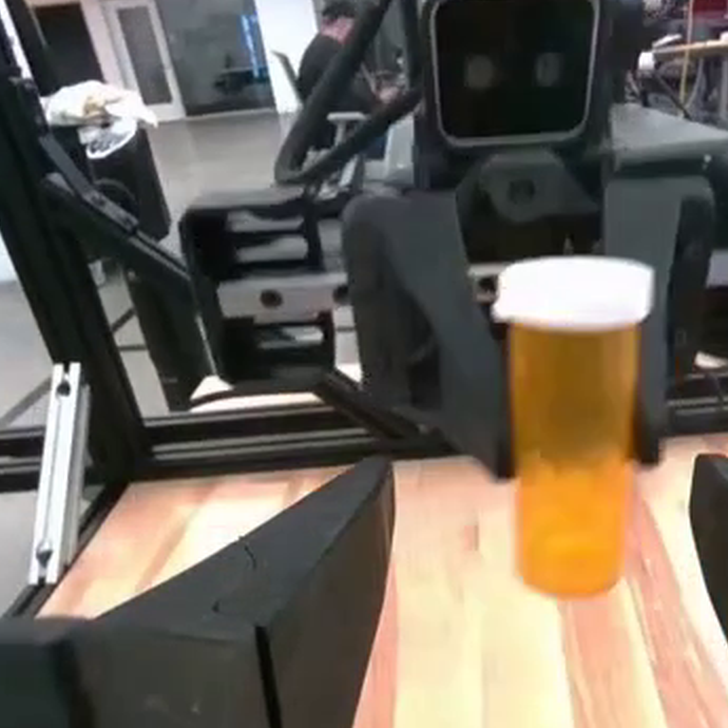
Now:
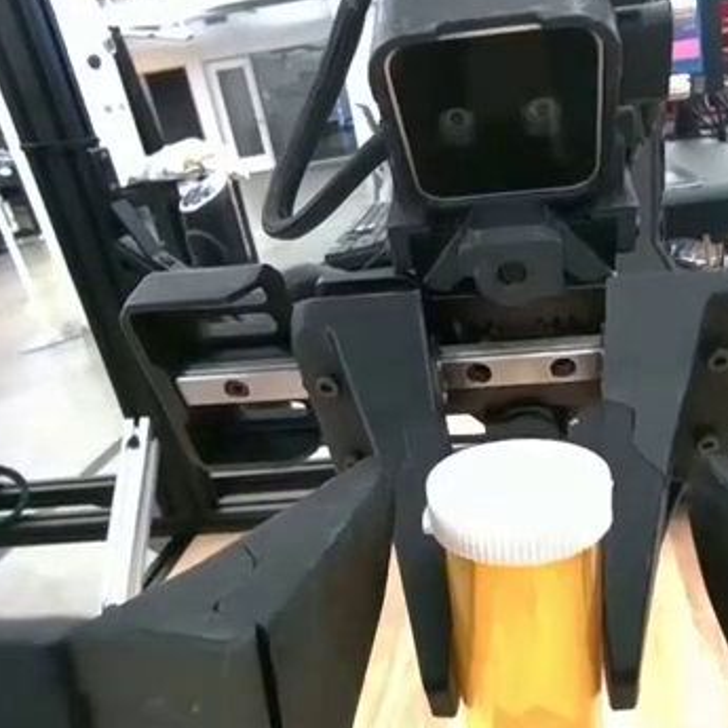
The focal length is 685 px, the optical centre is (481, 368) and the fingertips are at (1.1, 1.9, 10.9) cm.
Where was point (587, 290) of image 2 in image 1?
[578, 215]
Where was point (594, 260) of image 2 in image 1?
[583, 195]
